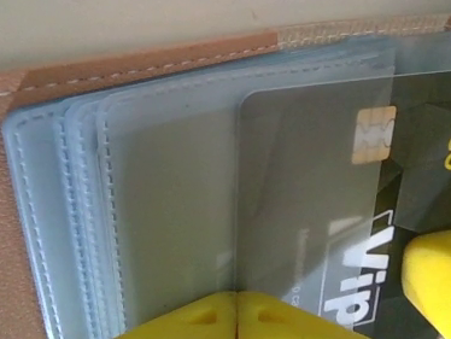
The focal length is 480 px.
[request] Hey, is the hand aimed at the sleeved credit card at (353,168) to within about 0.7 inches?
[reply] No.
[request] Measured only along the gripper's pointing direction, how far away from the fingertips is the sleeved credit card at (353,168) in inches? Leave out the unit.
[reply] 0.4
